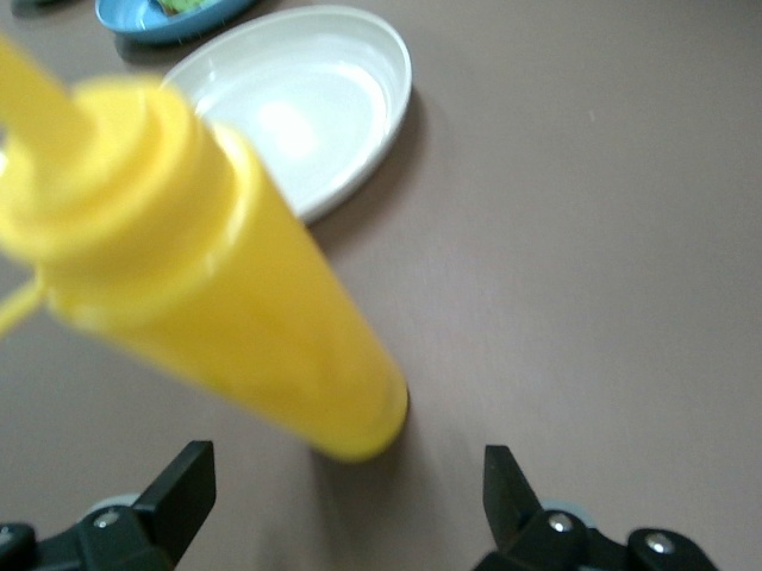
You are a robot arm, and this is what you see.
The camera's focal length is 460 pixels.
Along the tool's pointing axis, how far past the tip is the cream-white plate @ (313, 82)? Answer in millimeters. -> 171 mm.
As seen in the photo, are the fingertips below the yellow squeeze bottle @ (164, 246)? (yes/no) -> Yes.
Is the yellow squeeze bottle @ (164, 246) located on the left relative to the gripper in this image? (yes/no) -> Yes.
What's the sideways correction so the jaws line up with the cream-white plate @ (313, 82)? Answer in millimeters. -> Left by 35 mm.
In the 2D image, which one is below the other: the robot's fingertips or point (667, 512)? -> Point (667, 512).
